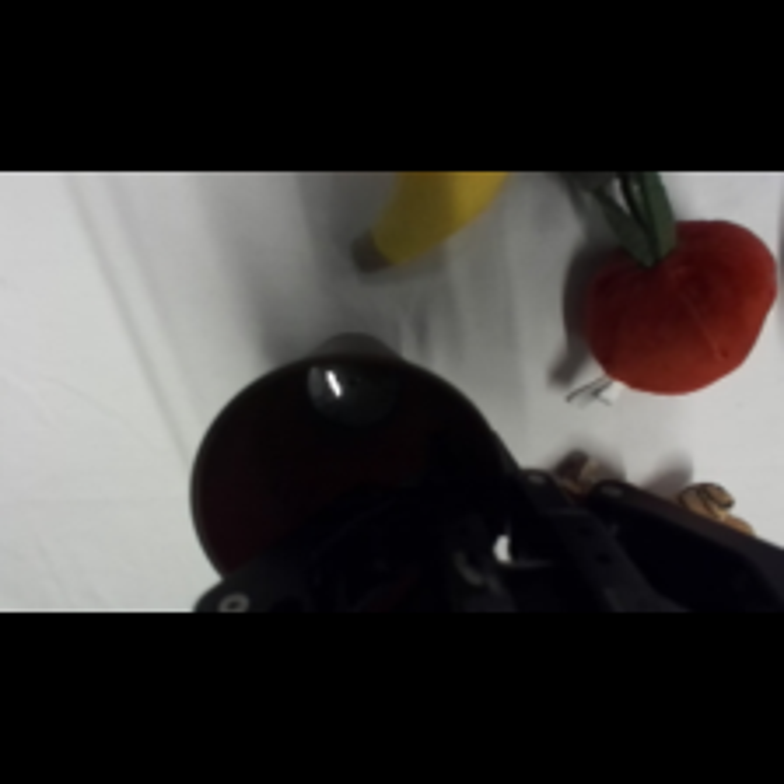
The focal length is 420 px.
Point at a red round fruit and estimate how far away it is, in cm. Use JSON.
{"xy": [680, 323], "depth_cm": 17.9}
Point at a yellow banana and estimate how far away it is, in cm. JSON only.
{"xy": [425, 208], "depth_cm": 18.2}
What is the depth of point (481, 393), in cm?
24.7
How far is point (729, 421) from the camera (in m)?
0.26
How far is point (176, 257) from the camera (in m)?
0.21
